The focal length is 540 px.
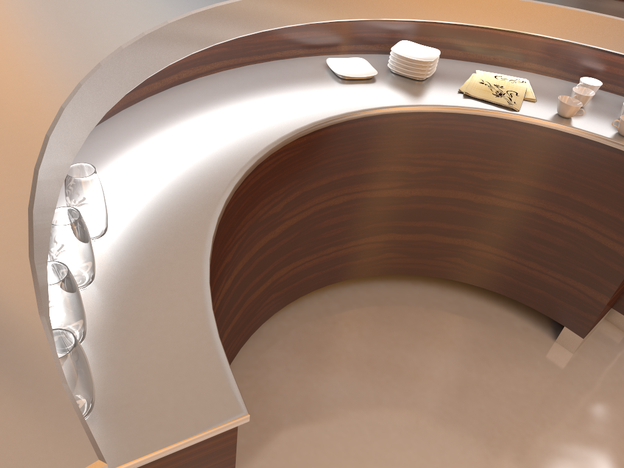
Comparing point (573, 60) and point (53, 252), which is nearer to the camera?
point (53, 252)

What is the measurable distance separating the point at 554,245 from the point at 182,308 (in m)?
1.47

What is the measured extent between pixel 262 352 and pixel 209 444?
1.09 m

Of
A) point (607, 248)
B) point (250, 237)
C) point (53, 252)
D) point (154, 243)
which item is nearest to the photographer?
point (53, 252)

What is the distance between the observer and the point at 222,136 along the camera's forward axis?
1.36 metres

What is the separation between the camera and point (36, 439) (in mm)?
424

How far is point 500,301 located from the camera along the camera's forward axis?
7.28 feet

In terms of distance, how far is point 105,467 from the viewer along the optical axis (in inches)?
16.6

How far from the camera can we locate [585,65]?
1911mm

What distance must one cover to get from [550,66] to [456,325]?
101 cm

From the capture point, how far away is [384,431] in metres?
1.70

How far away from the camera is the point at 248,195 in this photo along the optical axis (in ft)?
4.49

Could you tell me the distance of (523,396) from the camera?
186 cm

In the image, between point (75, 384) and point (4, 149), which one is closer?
point (75, 384)

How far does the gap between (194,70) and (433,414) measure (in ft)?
4.31

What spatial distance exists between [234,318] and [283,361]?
35 centimetres

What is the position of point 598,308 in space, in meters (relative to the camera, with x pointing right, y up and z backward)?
(1.01, -0.26, -1.90)

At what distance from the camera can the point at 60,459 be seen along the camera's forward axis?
0.41 metres

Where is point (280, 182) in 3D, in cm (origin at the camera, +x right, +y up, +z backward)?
(-9, 14, -151)

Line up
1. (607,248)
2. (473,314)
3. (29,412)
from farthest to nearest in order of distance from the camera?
(473,314) → (607,248) → (29,412)

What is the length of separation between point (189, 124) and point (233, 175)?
25 centimetres

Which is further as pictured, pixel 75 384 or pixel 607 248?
pixel 607 248

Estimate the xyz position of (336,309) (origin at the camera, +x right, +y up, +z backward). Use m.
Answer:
(0.09, -0.29, -2.08)
